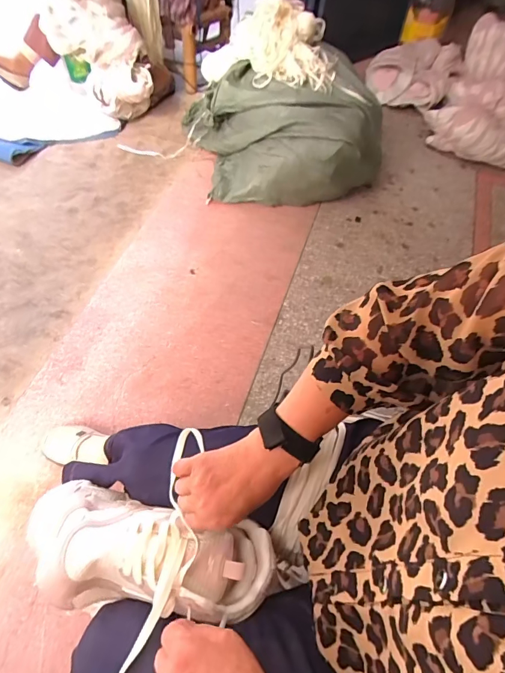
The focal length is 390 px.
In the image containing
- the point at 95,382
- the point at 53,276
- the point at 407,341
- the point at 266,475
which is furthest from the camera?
the point at 53,276

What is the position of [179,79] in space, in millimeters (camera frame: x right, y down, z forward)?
(-309, -1087, 1665)

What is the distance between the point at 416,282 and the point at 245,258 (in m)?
0.914

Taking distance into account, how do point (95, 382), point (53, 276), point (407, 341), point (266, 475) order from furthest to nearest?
point (53, 276), point (95, 382), point (266, 475), point (407, 341)

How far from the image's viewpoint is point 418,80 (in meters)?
1.796

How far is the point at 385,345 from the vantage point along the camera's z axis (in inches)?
13.20

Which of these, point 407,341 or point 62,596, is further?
point 62,596

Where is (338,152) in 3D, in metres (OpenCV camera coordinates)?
(0.251, -0.540, 1.154)

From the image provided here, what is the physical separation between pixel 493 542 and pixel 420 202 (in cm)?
147.7

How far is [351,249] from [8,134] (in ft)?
5.525

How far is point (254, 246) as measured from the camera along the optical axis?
124.1 centimetres

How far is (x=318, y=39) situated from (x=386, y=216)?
62.5 cm

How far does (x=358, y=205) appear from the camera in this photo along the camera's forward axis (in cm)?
137.9

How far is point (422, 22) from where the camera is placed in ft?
6.230

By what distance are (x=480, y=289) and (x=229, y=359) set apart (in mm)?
788

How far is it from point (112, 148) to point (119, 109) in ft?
0.463

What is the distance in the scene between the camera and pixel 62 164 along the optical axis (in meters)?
1.396

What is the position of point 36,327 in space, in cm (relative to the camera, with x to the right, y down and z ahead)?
(-57.6, -2.3, 105.1)

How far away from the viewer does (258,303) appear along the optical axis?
1.128 metres

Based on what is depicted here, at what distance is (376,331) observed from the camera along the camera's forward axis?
34.0 centimetres

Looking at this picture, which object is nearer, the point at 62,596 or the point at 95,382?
the point at 62,596

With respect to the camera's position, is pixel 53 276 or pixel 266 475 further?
pixel 53 276

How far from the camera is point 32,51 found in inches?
61.18
